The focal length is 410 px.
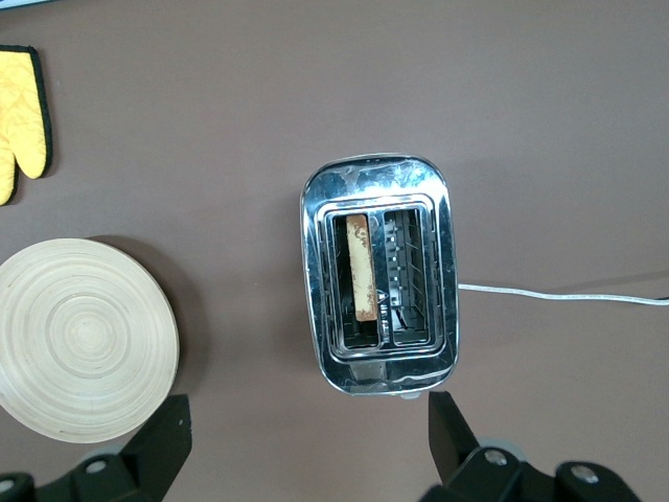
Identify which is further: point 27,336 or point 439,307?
point 27,336

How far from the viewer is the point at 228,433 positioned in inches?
24.97

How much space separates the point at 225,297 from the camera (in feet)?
2.011

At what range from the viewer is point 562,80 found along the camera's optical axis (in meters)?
0.563

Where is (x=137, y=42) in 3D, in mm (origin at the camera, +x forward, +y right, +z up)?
(579, -288, 304)

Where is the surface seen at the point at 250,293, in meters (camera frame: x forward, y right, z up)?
(0.611, -0.131, -0.061)

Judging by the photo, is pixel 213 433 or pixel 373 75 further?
pixel 213 433

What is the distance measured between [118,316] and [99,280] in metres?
0.058

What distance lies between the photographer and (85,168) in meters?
0.600

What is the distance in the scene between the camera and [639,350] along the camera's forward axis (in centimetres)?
59.6

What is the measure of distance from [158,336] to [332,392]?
273 mm

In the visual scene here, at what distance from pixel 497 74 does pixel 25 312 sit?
2.524ft

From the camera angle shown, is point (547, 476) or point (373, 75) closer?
point (547, 476)

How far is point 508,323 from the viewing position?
1.966 ft

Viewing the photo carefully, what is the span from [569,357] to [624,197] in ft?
0.808

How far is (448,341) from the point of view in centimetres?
42.2

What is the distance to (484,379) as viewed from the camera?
61.0cm

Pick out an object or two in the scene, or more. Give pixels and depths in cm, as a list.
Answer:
- toast [361, 268]: 40.9 cm
- plate [84, 339]: 59.7 cm
- toaster [439, 283]: 41.8 cm
